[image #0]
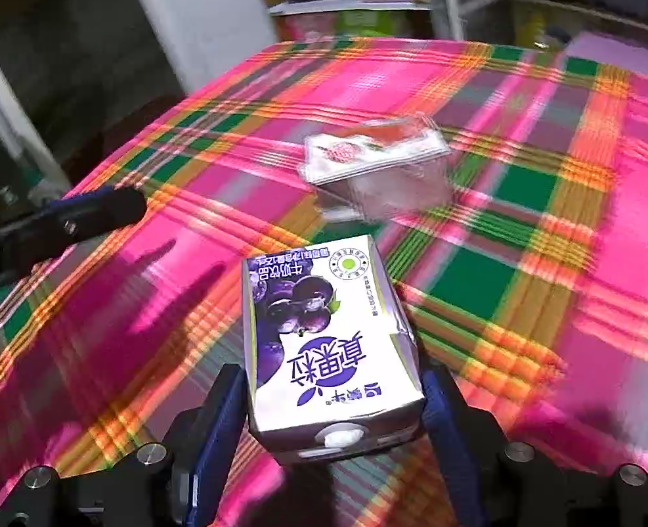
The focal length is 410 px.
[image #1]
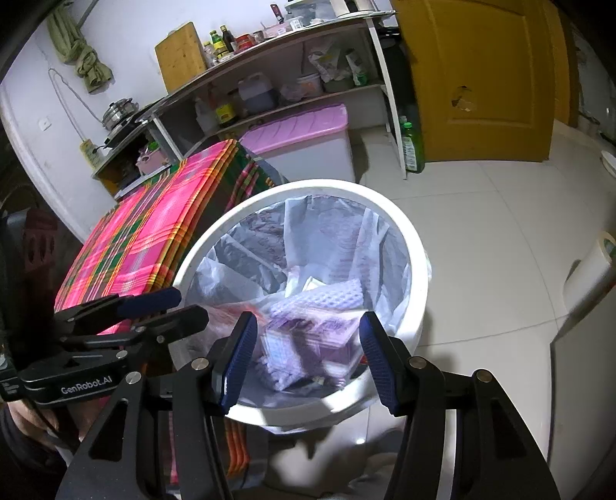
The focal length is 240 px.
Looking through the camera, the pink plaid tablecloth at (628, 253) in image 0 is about 156 mm away.
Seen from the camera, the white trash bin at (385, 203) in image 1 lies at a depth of 204 mm.
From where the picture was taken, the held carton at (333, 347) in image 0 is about 123 mm away.
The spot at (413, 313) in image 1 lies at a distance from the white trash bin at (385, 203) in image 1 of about 108 mm.
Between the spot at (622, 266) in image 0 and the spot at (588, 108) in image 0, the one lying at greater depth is the spot at (588, 108) in image 0.
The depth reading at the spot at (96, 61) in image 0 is 2465 mm.
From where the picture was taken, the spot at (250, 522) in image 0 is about 129 mm away.
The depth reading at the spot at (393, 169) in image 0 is 195 mm.
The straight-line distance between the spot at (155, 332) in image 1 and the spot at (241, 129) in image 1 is 1351 mm.
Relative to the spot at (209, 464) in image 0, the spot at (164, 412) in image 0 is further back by 97 mm.
